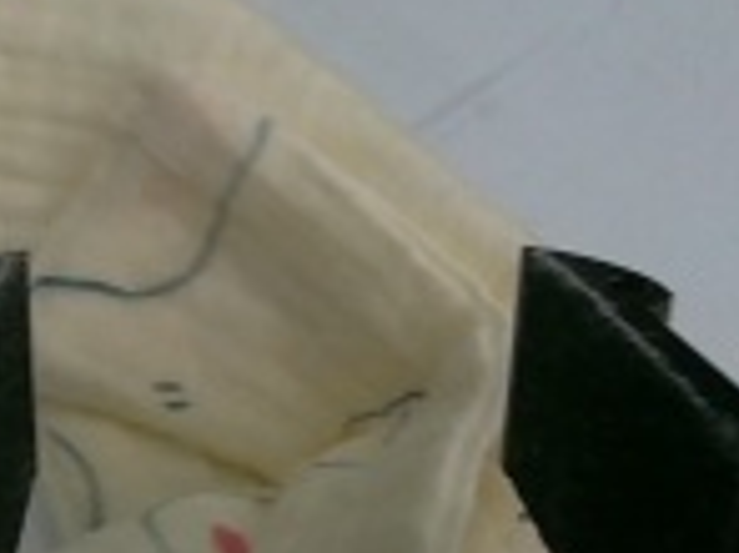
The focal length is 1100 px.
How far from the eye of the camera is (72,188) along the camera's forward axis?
0.162m

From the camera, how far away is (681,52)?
0.283 metres

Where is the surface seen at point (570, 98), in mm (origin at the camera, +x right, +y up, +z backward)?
(44, 41, -262)

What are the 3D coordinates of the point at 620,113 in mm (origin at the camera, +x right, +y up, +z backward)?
(55, 37, -264)

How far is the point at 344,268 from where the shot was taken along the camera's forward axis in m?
0.146

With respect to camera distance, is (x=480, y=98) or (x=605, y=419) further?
(x=480, y=98)

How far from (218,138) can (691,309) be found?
0.123 meters

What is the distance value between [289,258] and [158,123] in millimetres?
27

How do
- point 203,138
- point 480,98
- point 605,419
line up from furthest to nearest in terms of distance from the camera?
1. point 480,98
2. point 203,138
3. point 605,419

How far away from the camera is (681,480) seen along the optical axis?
79 mm

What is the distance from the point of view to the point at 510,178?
241mm

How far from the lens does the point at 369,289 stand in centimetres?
14.6

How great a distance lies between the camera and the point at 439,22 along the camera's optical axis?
0.265m

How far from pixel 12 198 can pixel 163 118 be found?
0.030m

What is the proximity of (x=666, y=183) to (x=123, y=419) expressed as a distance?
14.3 cm

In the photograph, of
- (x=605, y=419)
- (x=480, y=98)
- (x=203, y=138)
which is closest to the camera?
(x=605, y=419)

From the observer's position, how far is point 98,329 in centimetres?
15.8

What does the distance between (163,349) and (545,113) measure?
0.423ft

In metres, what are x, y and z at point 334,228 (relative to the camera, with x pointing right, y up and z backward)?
(-0.005, 0.006, -0.145)

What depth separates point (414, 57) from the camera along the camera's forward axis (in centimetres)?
25.5
